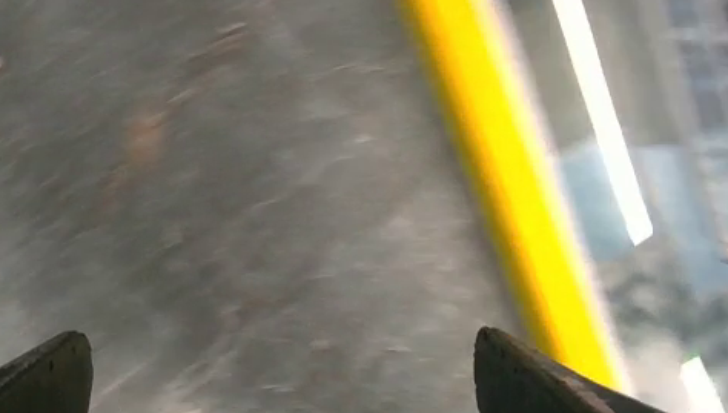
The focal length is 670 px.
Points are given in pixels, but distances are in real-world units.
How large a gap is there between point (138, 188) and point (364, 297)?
9.8 cm

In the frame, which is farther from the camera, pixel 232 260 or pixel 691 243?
pixel 691 243

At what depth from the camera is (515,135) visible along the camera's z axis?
0.903 ft

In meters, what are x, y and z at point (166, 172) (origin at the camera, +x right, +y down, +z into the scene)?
(-0.072, -0.012, 0.237)

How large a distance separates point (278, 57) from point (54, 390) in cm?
16.1

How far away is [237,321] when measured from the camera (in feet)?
0.820

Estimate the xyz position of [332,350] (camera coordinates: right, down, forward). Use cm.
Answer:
(-1.3, 5.8, 26.4)

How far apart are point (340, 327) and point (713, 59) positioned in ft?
0.646

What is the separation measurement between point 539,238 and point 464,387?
70 millimetres

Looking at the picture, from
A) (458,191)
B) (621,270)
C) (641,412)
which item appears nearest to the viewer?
(641,412)

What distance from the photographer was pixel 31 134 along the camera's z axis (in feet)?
0.726

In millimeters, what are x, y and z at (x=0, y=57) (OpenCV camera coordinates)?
(-123, -51, 217)

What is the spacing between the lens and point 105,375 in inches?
9.25

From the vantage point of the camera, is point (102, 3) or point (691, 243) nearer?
point (102, 3)

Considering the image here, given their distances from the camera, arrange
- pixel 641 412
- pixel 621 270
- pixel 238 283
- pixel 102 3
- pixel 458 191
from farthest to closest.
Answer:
pixel 621 270 > pixel 458 191 > pixel 238 283 > pixel 102 3 > pixel 641 412

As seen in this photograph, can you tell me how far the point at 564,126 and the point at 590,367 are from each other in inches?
4.04

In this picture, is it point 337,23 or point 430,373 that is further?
point 430,373

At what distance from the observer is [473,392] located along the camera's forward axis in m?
0.286

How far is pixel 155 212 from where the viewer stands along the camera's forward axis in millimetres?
237

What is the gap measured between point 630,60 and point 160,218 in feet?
0.660

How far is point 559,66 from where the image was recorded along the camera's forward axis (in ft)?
0.917

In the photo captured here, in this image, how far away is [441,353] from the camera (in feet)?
0.918

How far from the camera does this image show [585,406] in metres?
0.099
